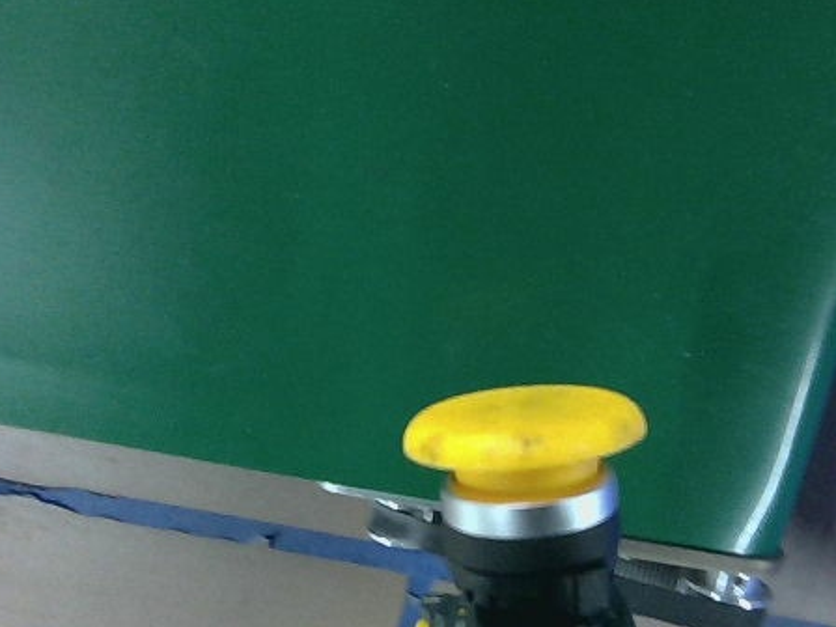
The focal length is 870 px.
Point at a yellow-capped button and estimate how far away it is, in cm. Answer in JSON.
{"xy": [517, 443], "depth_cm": 14.4}
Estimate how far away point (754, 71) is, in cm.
21.9
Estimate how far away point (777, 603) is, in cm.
32.7
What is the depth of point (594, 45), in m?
0.22
